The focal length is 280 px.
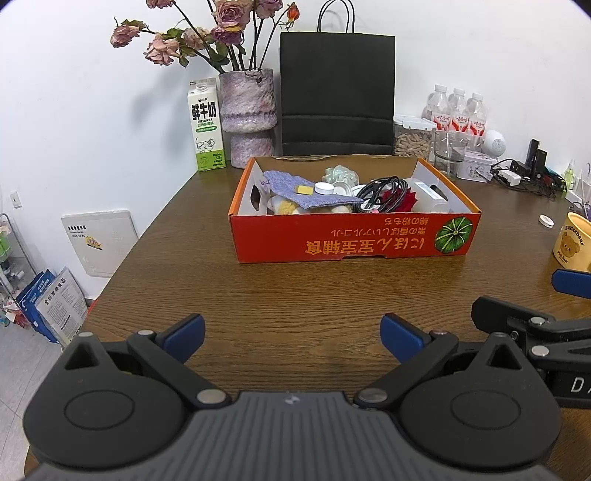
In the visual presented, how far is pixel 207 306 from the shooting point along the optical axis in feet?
0.982

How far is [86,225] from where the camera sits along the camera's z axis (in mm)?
908

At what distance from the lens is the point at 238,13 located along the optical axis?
1.192 ft

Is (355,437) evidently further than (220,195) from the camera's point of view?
No

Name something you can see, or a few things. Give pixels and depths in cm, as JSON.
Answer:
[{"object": "box", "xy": [351, 240], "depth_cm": 33.2}]

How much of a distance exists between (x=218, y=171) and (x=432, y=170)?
49.4 centimetres

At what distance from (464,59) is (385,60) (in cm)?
30.2

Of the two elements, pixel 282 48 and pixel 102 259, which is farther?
pixel 102 259

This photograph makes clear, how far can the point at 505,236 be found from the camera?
1.267 feet

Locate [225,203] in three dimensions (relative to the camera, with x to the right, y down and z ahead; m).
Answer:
(-0.129, -0.085, 0.509)

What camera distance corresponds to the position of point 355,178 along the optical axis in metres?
0.473

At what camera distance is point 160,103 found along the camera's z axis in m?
0.655

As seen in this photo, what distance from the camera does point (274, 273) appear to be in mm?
341

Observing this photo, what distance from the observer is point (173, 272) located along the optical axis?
0.348 metres

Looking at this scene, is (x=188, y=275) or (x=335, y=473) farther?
(x=188, y=275)

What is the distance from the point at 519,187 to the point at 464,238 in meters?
0.495

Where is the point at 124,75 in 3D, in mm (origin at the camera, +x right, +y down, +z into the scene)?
(-507, -518, 593)

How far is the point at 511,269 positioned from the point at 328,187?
31.5cm
